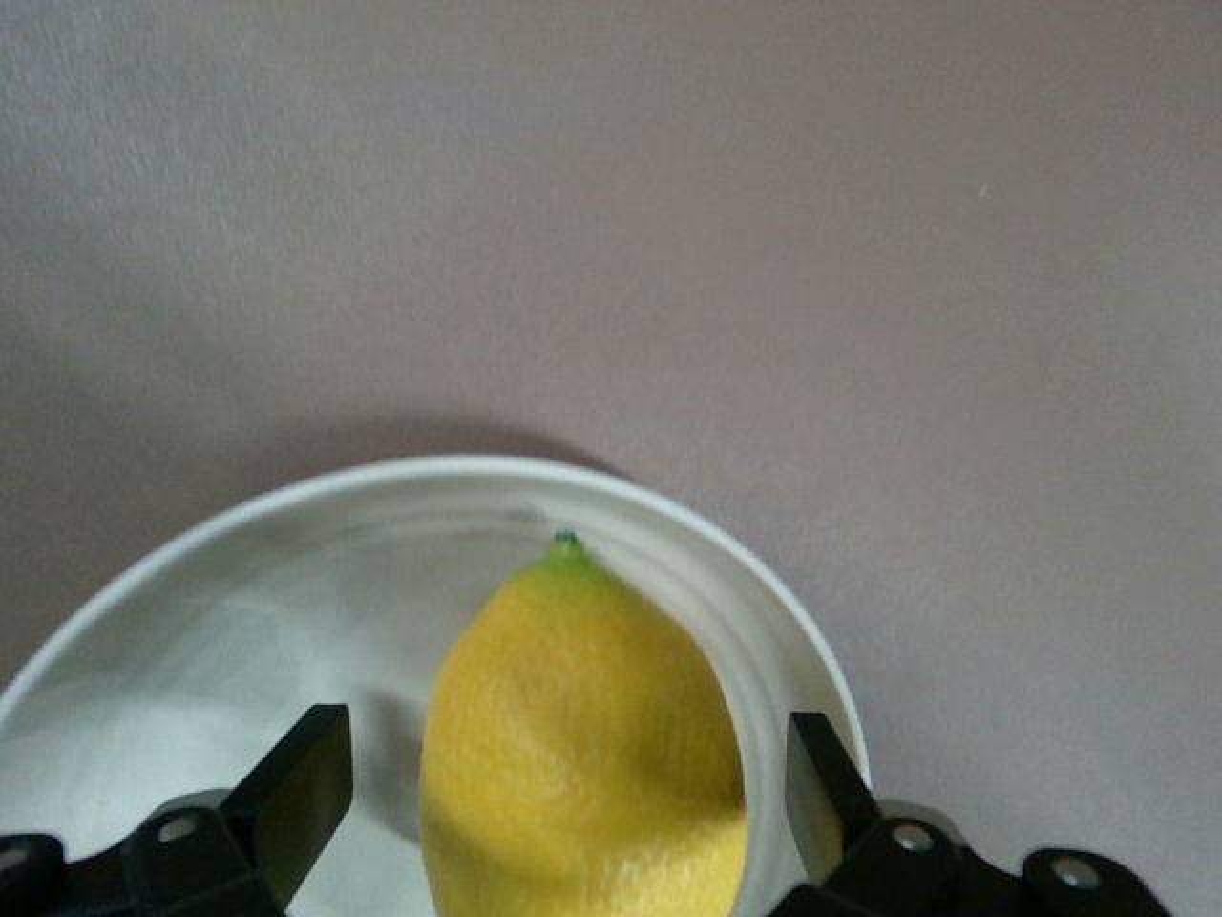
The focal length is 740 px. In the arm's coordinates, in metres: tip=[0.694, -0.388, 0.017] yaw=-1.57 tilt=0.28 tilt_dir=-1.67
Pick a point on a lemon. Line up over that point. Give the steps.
Lemon: at (583, 772)
Where the gripper would land: (570, 746)
Gap right in the image ~ -0.006 m
Gap up in the image ~ 0.016 m (measured in the arm's xy plane; from this camera angle, the point appears below the landing spot)
Image right, in the arm's axes = (cos(yaw), sin(yaw)) = (cos(-1.57), sin(-1.57)) = (0.001, -1.000)
Image up, in the arm's axes = (-sin(yaw), cos(yaw)) = (1.000, 0.001)
Move = gap right * image right + gap up * image up = -0.006 * (0.001, -1.000) + 0.016 * (1.000, 0.001) = (0.016, 0.006) m
Goal = tip + move = (0.694, -0.388) + (0.016, 0.006) = (0.710, -0.382) m
Distance to move = sqrt(0.016**2 + 0.006**2) = 0.017 m
Lined up to begin with (within 0.02 m)? 0.017 < 0.02, so yes
